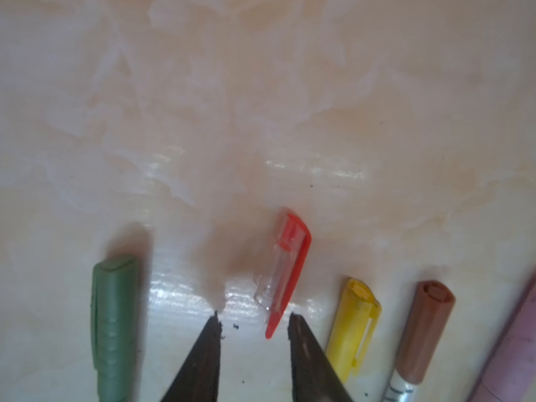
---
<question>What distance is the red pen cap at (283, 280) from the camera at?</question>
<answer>The depth of the red pen cap at (283, 280) is 104 millimeters.</answer>
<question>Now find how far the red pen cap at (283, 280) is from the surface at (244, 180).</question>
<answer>The straight-line distance between the surface at (244, 180) and the red pen cap at (283, 280) is 43 millimeters.</answer>
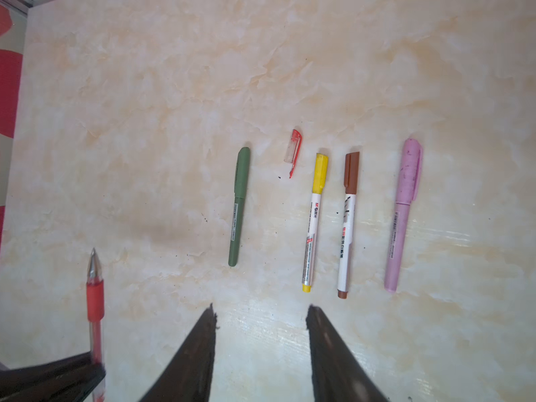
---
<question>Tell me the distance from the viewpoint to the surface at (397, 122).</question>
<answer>From the viewpoint of this photo, the surface at (397, 122) is 228 millimeters away.</answer>
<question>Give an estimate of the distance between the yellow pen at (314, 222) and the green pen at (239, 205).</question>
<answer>Measured in 3D, the distance from the yellow pen at (314, 222) to the green pen at (239, 205) is 92 millimeters.</answer>
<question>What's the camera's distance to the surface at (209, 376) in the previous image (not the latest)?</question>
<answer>The depth of the surface at (209, 376) in the previous image (not the latest) is 73 millimeters.</answer>
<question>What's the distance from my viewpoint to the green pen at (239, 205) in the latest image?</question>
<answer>The estimated depth of the green pen at (239, 205) in the latest image from the camera is 274 millimeters.</answer>
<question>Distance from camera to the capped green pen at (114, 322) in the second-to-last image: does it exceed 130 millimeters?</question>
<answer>No.</answer>
